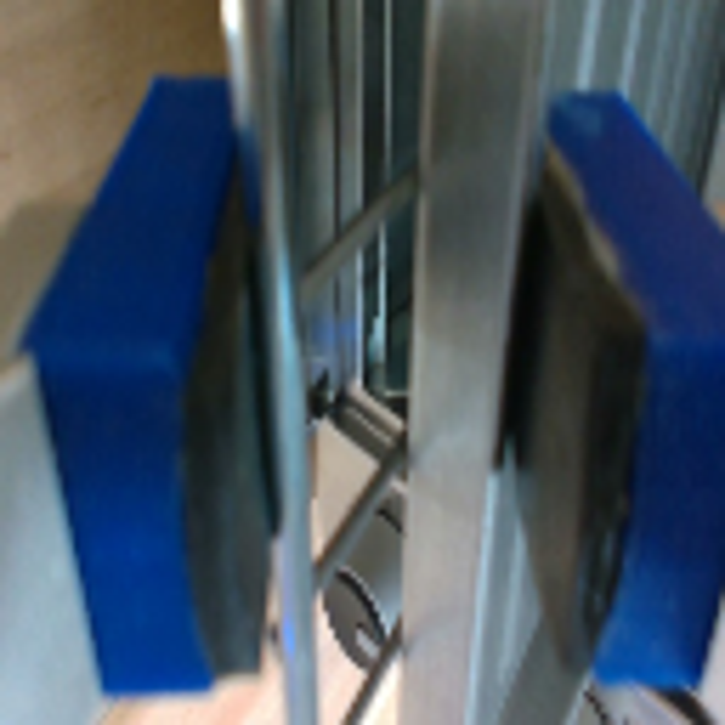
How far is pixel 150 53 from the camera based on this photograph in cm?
17.8

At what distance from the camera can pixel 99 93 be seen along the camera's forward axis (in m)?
0.170

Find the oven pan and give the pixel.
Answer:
[467, 286]

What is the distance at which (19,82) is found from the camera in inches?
6.07

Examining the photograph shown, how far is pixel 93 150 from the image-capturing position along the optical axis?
173mm

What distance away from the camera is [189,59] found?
0.188 meters

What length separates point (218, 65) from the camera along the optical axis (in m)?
0.196

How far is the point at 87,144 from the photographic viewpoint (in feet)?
0.562

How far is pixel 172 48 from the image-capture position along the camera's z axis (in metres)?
0.183
